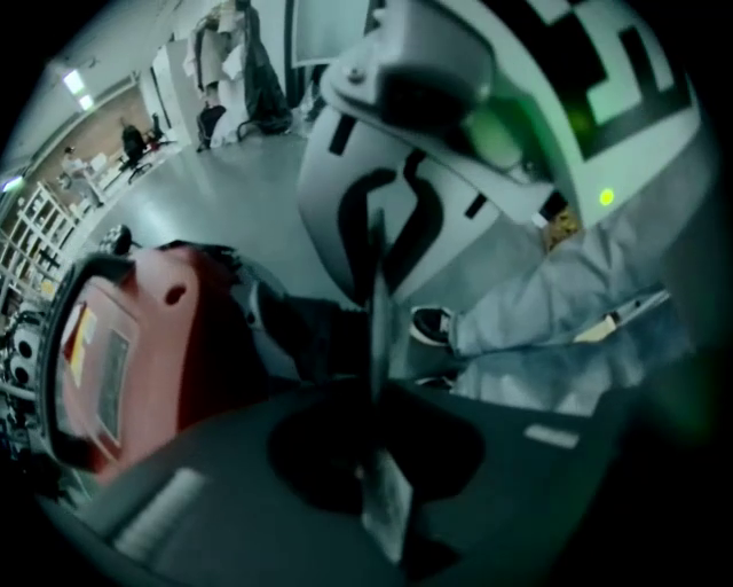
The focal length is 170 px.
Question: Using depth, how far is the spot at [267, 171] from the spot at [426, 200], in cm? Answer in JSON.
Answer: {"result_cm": 142.6}

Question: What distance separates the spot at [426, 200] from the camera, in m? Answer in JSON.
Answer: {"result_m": 0.095}

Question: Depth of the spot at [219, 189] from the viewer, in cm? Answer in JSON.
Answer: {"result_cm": 88.3}

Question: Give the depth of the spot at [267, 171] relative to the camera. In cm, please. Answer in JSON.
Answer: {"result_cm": 98.6}

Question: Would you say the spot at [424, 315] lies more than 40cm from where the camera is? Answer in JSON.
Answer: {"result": true}

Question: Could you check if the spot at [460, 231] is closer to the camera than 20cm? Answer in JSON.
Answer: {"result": true}

